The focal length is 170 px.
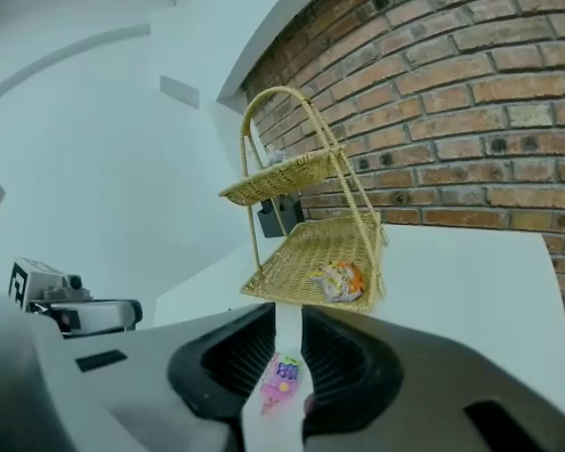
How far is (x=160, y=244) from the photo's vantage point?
703 millimetres

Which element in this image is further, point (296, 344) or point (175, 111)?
point (175, 111)

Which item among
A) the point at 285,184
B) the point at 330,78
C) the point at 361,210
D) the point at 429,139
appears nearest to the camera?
the point at 285,184

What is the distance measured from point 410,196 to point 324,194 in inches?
12.85

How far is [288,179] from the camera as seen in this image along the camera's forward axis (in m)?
0.192

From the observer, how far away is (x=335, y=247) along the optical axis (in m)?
0.371

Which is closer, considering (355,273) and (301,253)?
(355,273)

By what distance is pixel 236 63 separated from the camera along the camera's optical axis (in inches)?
19.09

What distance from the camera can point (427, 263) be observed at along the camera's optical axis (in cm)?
24.0

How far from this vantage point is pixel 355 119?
17.04 inches

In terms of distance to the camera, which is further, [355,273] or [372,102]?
[372,102]

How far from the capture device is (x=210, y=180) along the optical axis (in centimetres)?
80.1

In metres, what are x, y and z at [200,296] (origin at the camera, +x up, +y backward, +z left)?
(-0.191, -0.432, 0.223)

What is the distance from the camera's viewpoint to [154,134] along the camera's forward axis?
2.169ft

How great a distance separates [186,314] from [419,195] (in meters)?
0.681

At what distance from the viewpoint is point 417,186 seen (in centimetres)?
38.8

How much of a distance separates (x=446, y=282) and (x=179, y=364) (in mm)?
315

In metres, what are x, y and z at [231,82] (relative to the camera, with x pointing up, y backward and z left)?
(0.619, -0.606, 0.232)

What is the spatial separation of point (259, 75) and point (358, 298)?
0.881 m

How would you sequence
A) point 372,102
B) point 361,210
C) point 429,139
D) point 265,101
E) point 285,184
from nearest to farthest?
point 285,184, point 429,139, point 372,102, point 361,210, point 265,101

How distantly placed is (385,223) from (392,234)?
0.185 m

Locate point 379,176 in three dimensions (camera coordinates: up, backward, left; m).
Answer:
(0.148, -0.463, -0.291)

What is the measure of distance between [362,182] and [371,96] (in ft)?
0.853
